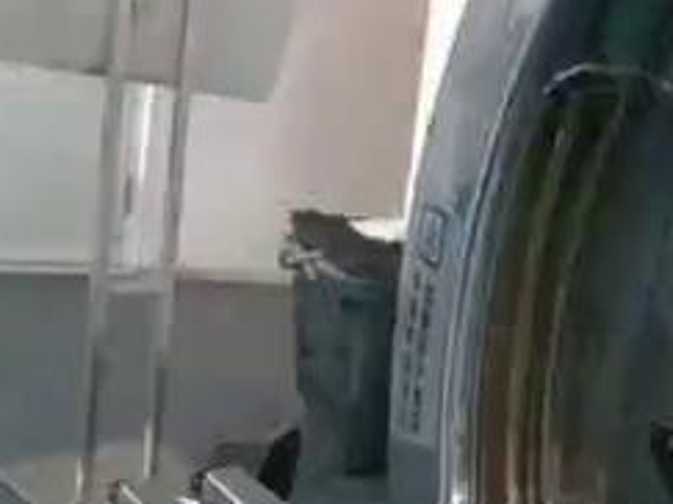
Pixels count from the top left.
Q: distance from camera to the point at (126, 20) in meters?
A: Roughly 1.45 m.
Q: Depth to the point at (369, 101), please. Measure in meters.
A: Roughly 3.28 m.
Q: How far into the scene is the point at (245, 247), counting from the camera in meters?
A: Roughly 3.26 m.
